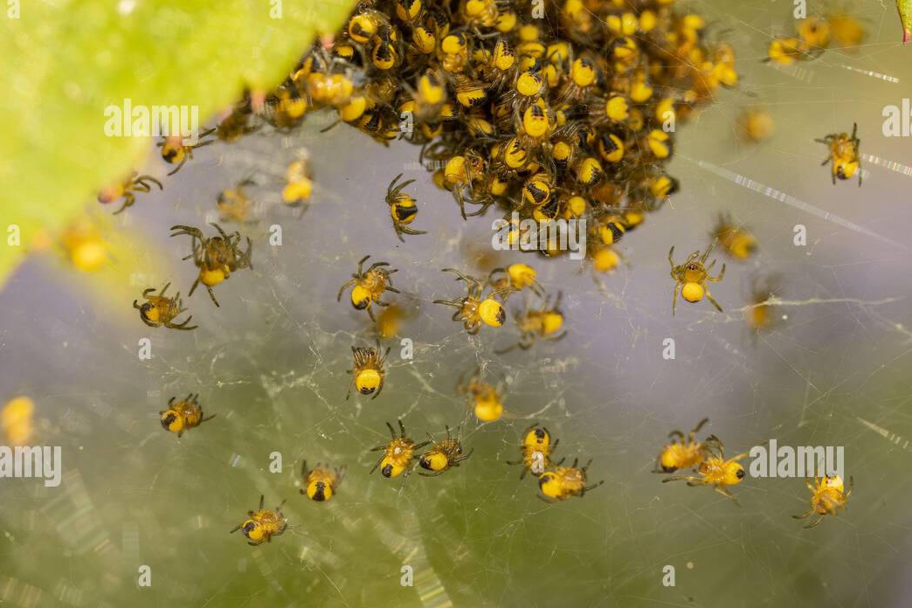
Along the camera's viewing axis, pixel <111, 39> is 2.5 cm out.
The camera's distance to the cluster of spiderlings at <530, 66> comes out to 3.5 cm.
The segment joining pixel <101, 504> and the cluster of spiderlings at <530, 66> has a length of 2.3 cm.
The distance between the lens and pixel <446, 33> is 3.5 cm.
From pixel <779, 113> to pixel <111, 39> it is 2.3 cm.
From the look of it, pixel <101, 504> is 3.7 cm from the camera.
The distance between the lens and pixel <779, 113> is 3.7 cm.
